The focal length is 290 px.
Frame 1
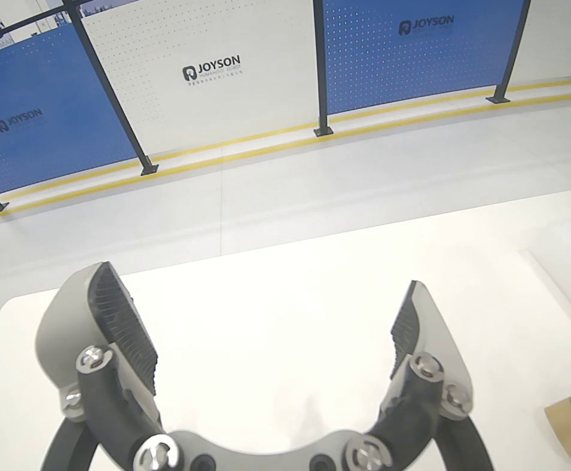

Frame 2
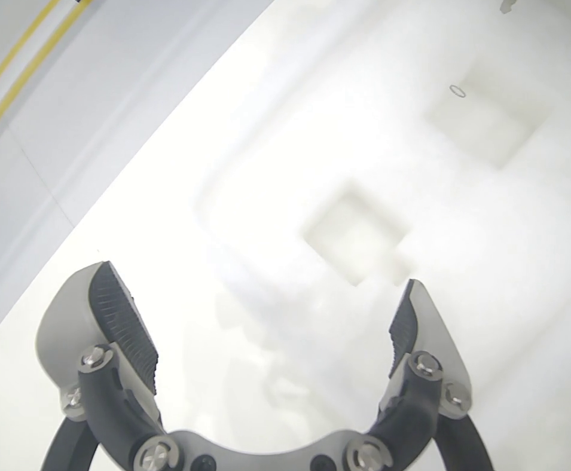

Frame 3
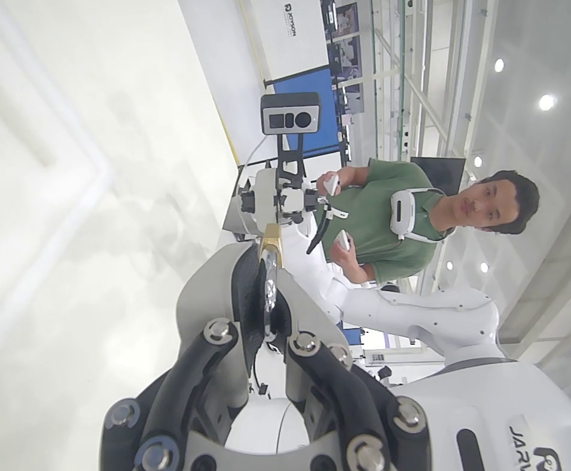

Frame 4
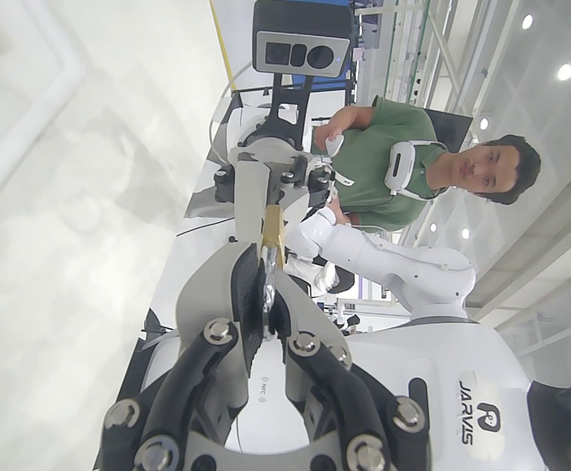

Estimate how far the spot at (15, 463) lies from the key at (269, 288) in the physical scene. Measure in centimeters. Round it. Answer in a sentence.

The distance from the key at (269, 288) to the spot at (15, 463) is 38 centimetres.

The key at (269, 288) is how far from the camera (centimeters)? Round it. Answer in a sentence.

The range from the camera to the key at (269, 288) is 11 centimetres.

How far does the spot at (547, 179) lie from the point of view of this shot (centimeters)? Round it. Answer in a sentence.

The photo places the spot at (547, 179) at a depth of 345 centimetres.

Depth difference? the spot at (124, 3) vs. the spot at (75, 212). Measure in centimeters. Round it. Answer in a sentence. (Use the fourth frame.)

The depth of the spot at (124, 3) minus the depth of the spot at (75, 212) comes out to 7 centimetres.

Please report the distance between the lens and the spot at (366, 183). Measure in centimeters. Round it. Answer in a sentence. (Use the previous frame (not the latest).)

The estimated depth of the spot at (366, 183) from the camera is 119 centimetres.

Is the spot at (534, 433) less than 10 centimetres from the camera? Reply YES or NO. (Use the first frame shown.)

NO

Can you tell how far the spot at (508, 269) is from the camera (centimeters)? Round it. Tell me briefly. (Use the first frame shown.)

The spot at (508, 269) is at a depth of 33 centimetres.

